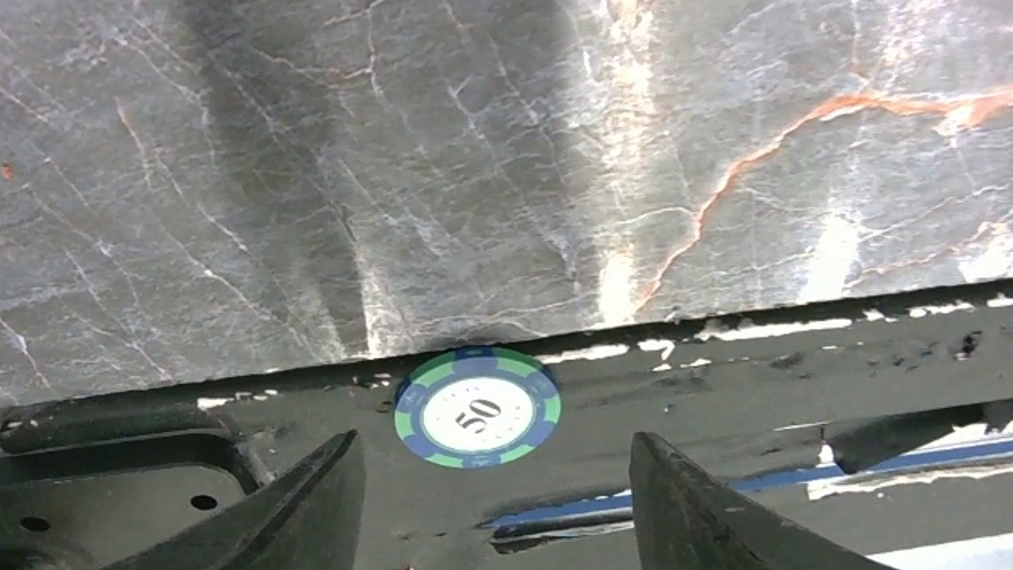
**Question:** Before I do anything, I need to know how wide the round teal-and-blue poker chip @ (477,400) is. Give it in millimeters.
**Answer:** 40

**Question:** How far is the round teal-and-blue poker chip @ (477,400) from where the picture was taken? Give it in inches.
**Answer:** 6.4

